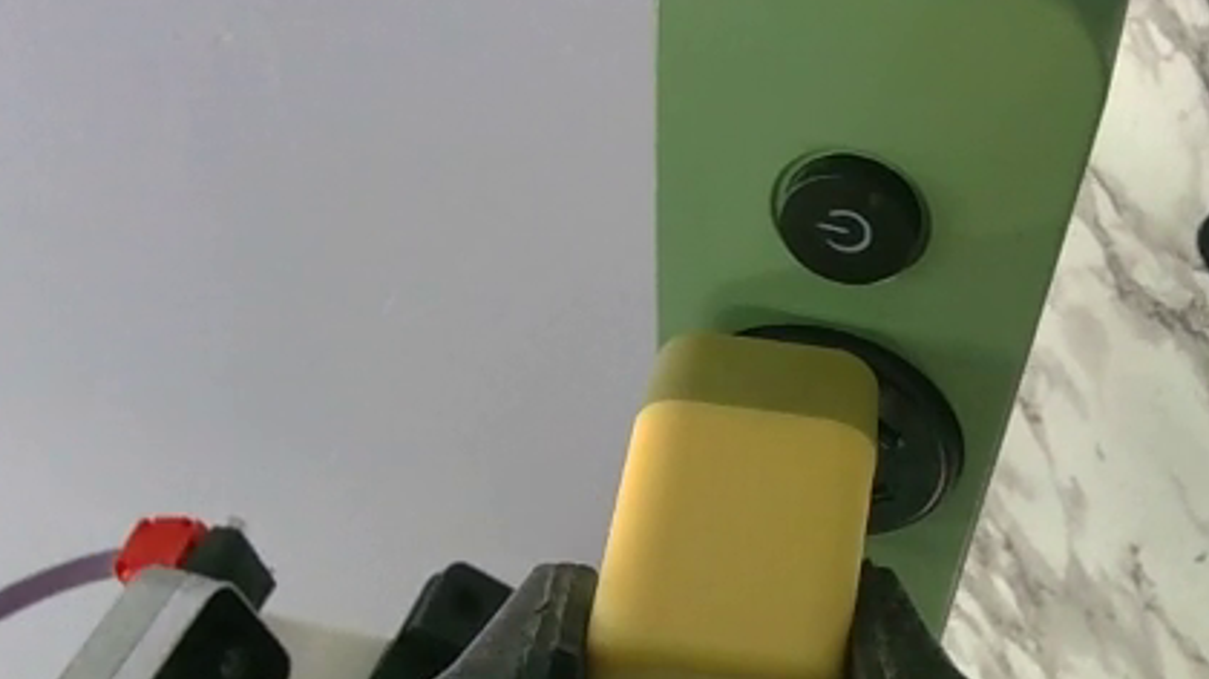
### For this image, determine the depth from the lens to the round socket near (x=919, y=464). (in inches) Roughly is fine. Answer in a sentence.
The distance from the camera to the round socket near (x=919, y=464) is 6 in.

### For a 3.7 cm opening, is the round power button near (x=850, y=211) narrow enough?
yes

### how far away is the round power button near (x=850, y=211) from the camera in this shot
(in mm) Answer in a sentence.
The round power button near (x=850, y=211) appears at a camera distance of 128 mm.

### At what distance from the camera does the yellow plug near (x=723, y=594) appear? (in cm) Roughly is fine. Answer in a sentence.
In camera coordinates, the yellow plug near (x=723, y=594) has a depth of 12 cm.

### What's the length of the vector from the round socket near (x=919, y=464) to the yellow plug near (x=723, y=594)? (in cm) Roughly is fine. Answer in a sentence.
The actual distance between the round socket near (x=919, y=464) and the yellow plug near (x=723, y=594) is close to 3 cm.

